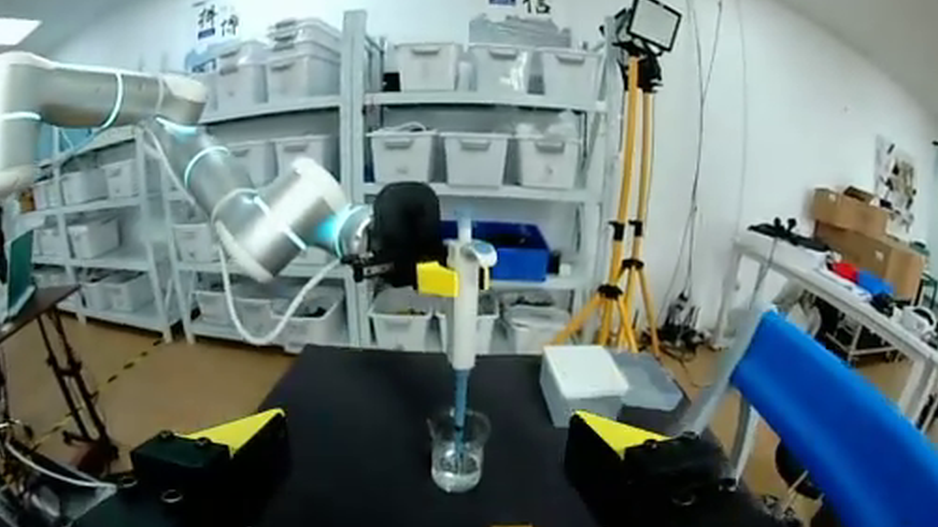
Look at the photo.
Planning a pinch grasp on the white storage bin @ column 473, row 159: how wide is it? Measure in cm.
Roughly 24.5 centimeters
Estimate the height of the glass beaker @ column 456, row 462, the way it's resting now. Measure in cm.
Roughly 8.0 centimeters
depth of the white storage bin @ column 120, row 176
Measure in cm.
Roughly 184.9 centimeters
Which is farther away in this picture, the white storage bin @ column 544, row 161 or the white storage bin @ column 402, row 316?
The white storage bin @ column 402, row 316
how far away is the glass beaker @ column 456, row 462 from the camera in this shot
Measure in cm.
Roughly 39.0 centimeters
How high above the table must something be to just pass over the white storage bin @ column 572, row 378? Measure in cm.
Roughly 6.6 centimeters
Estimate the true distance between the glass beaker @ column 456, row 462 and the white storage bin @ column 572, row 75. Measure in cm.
Roughly 167.7 centimeters
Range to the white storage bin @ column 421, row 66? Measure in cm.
Roughly 155.5 centimeters
